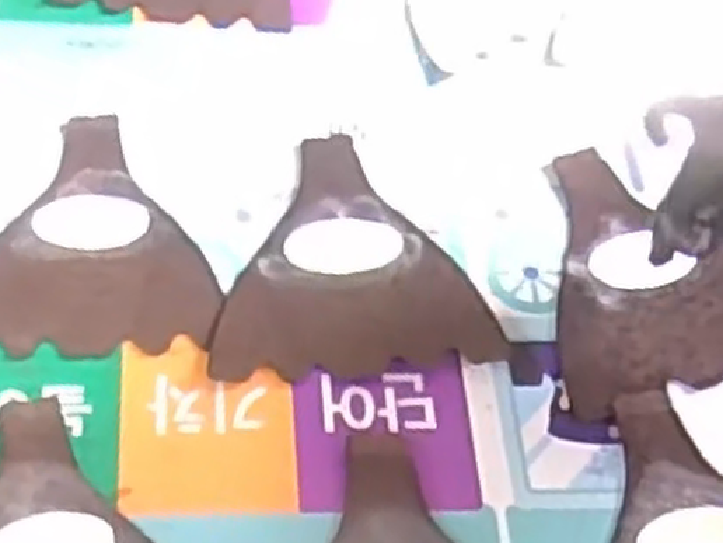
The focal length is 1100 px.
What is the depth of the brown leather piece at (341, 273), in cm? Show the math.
Opposite edges: (208, 345), (508, 343)
Physical size ≈ 13.2 cm
Size in the image = sqrt((508 - 208)^2 + (345 - 343)^2) = 300 px
Depth = focal length * physical size / size in the image = 1100 * 13.2 / 300 = 48.4 cm
